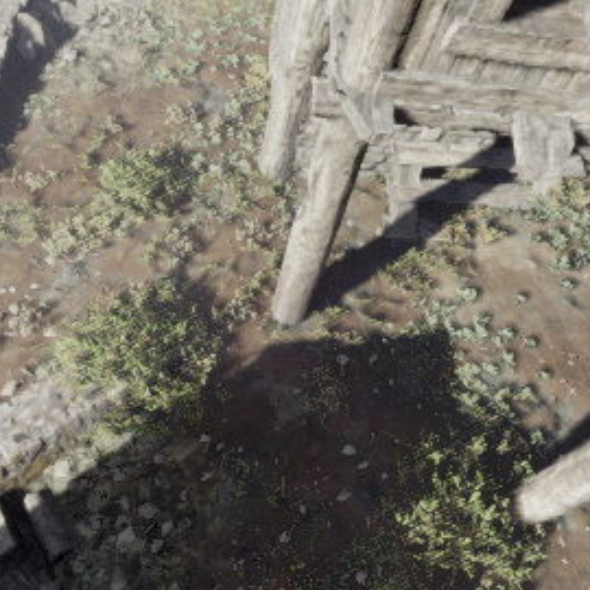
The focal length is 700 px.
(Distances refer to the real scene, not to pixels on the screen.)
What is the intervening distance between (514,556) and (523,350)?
2.45 metres

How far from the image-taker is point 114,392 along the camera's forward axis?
836 cm

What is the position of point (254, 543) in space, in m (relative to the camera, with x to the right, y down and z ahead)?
(-0.32, 2.45, 7.92)

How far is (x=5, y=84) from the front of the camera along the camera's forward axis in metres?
11.4

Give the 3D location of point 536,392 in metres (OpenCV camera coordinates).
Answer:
(2.93, 1.15, 8.35)

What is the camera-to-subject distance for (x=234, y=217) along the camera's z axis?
32.5 ft

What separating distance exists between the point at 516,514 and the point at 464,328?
2.23 meters

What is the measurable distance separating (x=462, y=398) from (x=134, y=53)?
7.73 metres

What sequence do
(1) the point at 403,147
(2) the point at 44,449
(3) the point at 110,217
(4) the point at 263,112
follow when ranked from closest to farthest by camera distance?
1. (2) the point at 44,449
2. (1) the point at 403,147
3. (3) the point at 110,217
4. (4) the point at 263,112

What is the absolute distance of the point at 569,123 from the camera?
5411 millimetres

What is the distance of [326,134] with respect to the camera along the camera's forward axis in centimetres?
583

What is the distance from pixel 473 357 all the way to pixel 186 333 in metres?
3.50

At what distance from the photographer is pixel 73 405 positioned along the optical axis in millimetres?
8534

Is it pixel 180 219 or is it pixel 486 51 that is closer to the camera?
pixel 486 51

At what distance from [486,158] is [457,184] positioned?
1.78ft

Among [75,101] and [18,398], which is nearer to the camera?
[18,398]

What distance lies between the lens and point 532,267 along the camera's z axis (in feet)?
29.9

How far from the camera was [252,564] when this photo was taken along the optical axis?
25.7 ft

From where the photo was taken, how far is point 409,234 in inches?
371

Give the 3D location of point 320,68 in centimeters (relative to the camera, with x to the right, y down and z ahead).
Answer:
(30, -269, 806)

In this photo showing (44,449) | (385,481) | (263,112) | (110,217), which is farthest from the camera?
(263,112)

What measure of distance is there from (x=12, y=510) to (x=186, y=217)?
151 inches
